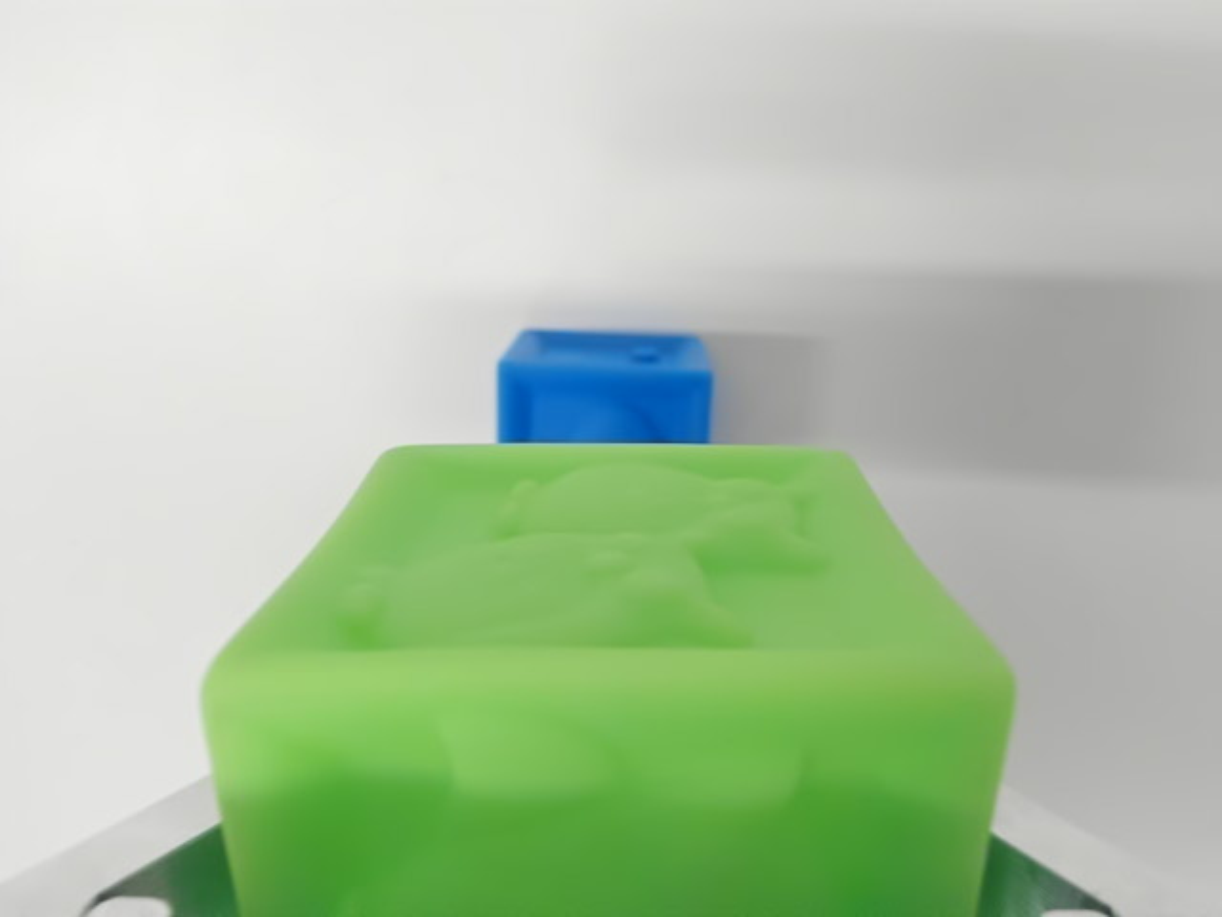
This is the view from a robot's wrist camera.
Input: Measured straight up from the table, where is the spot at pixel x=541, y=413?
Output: 2.0 inches
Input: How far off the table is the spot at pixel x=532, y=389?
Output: 2.0 inches
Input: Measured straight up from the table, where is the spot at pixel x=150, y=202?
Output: 0.0 inches
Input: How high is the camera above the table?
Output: 11.3 inches
